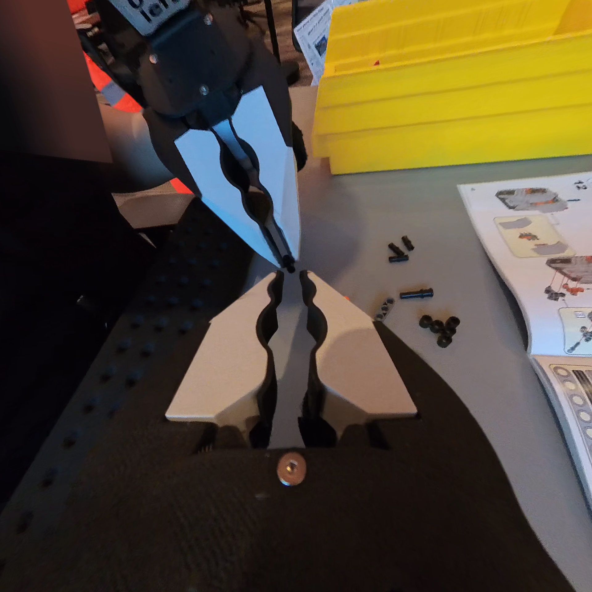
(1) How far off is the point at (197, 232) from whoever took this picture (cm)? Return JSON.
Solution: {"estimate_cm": 26.0}
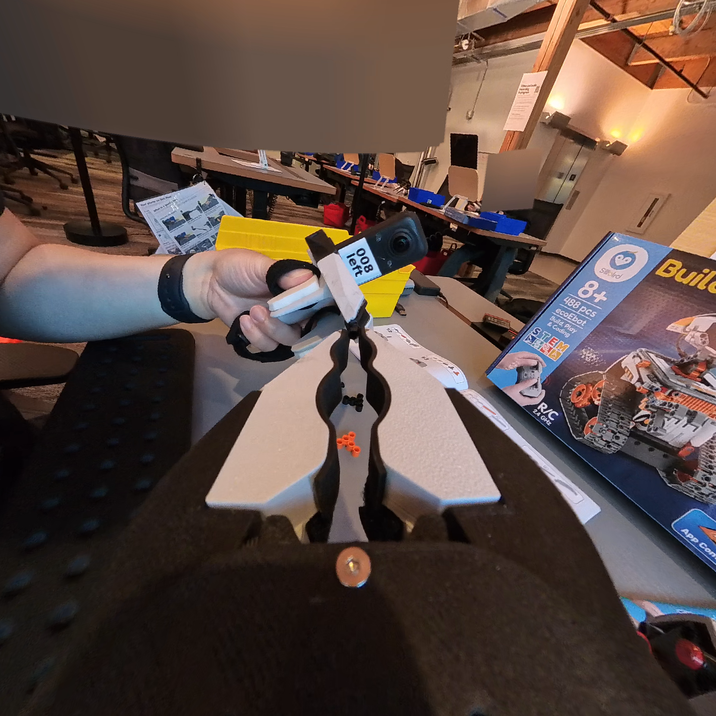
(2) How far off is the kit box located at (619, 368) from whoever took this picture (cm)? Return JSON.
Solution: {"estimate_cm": 31.5}
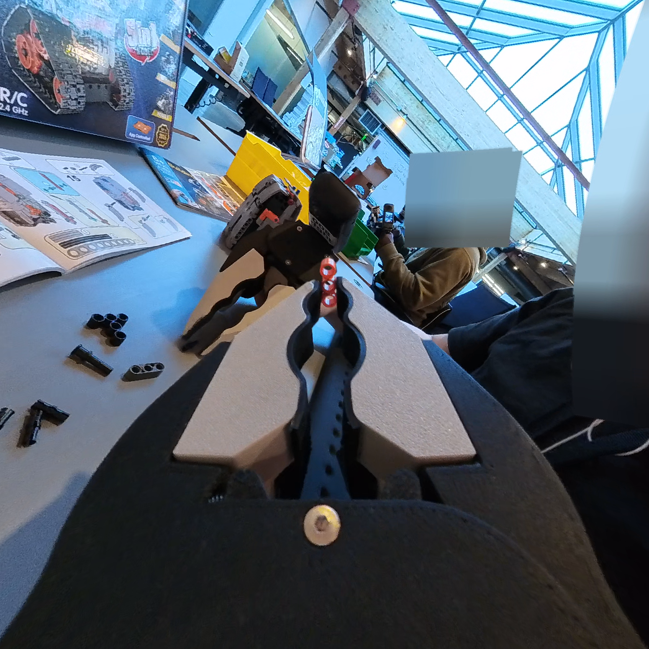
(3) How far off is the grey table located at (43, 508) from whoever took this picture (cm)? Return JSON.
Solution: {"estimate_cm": 14.1}
